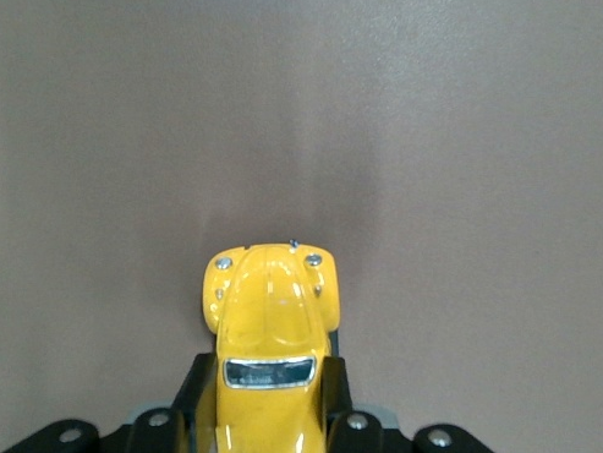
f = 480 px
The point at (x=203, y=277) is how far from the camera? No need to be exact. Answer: 18 cm.
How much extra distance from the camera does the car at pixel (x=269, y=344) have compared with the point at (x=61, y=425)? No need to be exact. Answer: 4 cm.
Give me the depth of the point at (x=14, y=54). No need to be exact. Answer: 17 cm.
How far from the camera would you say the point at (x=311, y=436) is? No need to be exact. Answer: 15 cm.
